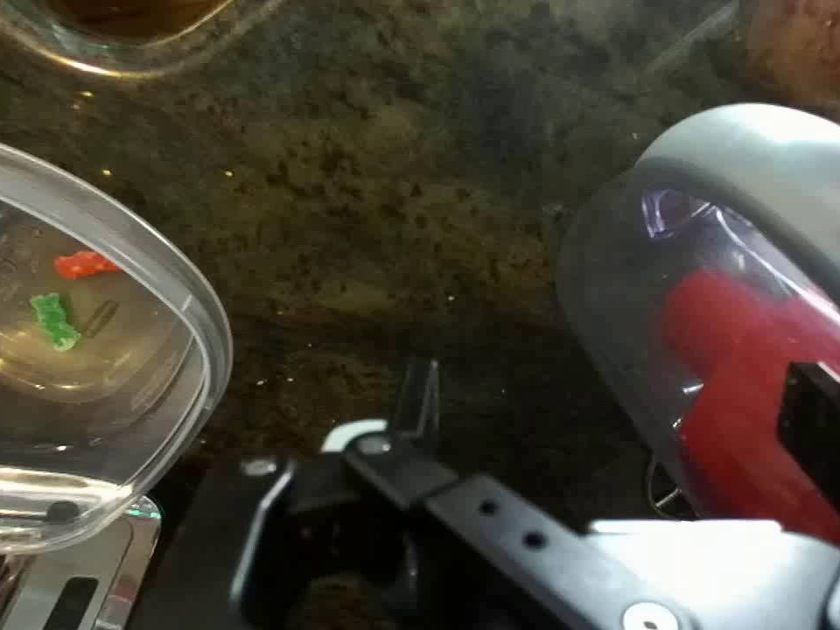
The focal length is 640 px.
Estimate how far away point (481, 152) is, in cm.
34.1
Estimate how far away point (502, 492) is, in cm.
9.5
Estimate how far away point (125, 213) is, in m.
0.237
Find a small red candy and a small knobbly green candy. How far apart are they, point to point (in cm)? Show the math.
Small red candy: pixel (85, 265), depth ~ 30.9 cm
Small knobbly green candy: pixel (54, 322), depth ~ 32.0 cm
Offset in the image plane ~ 3.5 cm
Depth offset = 32.0 - 30.9 = 1.1 cm
Total distance = sqrt(offset in the image plane**2 + depth offset**2) = sqrt(3.5**2 + 1.1**2) = 3.7 cm
